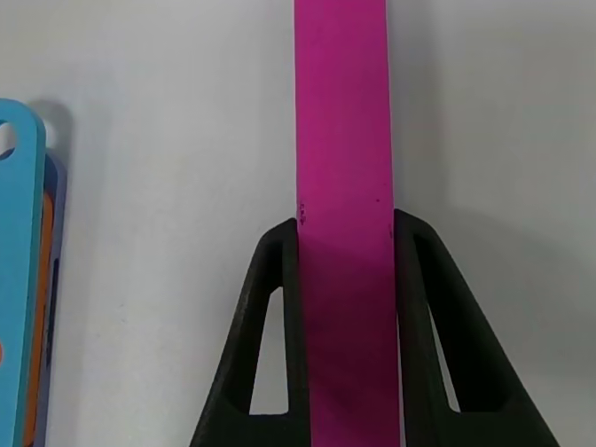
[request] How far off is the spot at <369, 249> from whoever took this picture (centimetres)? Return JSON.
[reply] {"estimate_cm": 12.1}
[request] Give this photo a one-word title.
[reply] Strip
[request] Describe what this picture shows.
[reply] A bright magenta strip runs between two black gripper fingers over a pale surface, with a small stack of blue, orange and purple pieces at the left edge.
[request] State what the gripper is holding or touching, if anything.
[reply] A flat magenta strip
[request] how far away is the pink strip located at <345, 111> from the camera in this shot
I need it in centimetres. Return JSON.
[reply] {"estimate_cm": 12.6}
